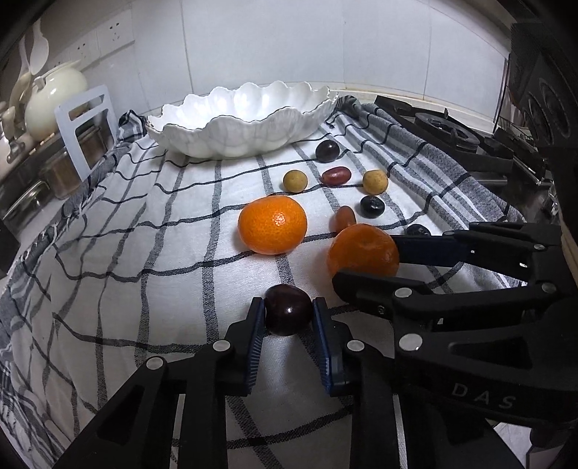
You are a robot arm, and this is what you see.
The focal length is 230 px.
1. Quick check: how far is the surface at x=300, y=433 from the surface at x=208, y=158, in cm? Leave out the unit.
29.2
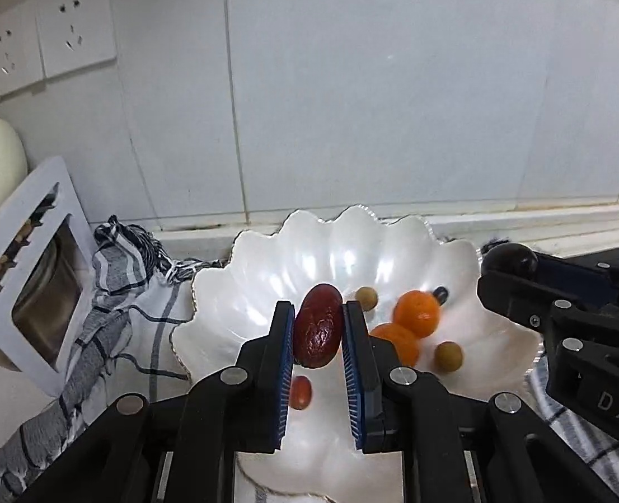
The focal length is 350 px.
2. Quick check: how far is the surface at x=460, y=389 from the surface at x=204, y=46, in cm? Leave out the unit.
36.9
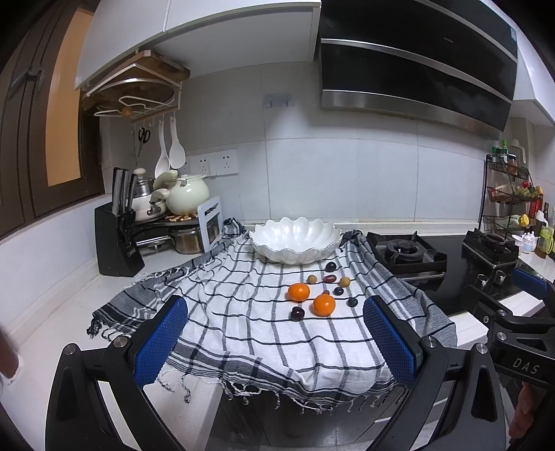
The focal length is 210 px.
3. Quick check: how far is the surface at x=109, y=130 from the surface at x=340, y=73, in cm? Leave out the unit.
84.3
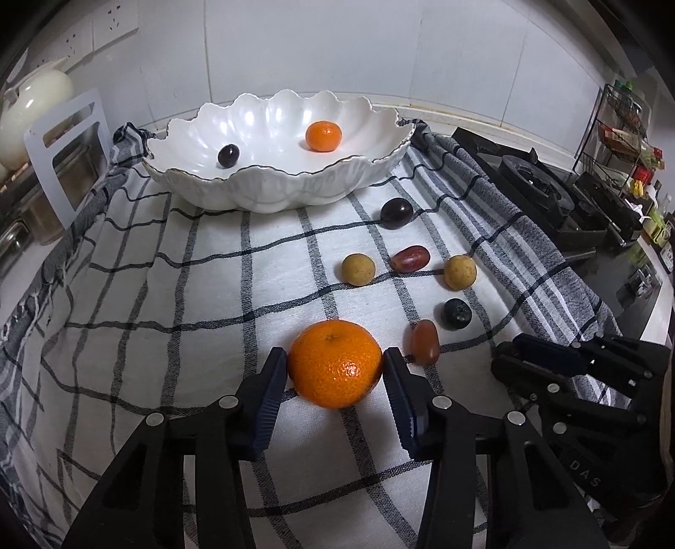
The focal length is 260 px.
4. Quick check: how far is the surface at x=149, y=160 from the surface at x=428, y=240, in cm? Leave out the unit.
26.3
